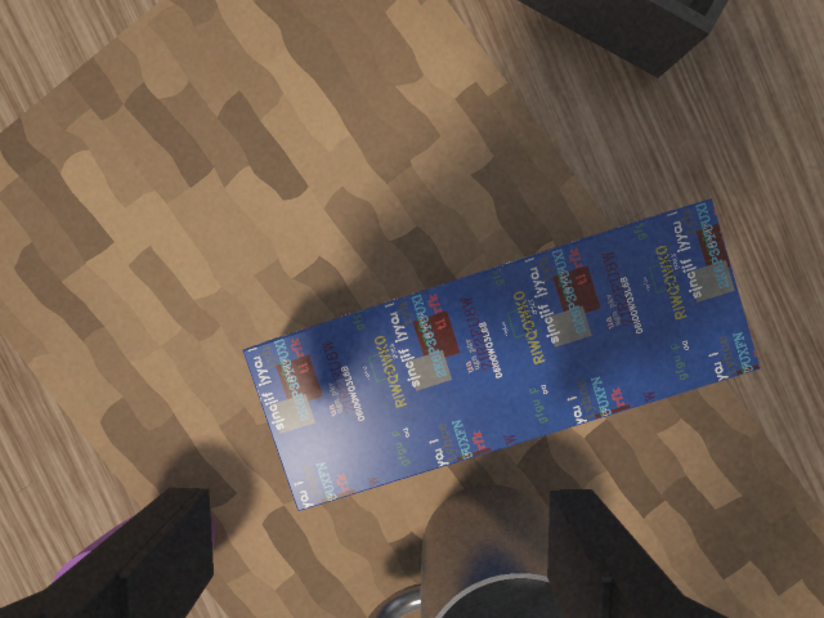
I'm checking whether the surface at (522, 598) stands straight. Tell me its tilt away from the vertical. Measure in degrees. 90°
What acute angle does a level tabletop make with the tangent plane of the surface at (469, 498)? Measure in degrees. 88°
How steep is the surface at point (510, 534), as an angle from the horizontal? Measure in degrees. 89°
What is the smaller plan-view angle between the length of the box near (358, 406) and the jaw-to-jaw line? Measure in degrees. 18°
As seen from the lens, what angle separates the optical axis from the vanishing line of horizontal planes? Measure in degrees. 87°
